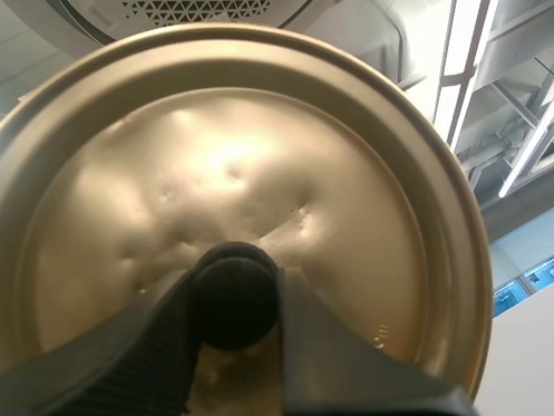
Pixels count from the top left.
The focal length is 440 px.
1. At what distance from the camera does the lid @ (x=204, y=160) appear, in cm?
14.7 centimetres or so.
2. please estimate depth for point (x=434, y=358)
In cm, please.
The camera is 14.1 centimetres from point (x=434, y=358).
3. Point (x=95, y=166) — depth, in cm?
I'd estimate 14.5 centimetres.
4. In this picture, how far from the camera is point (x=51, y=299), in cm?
Point (x=51, y=299) sits about 14.0 centimetres away.
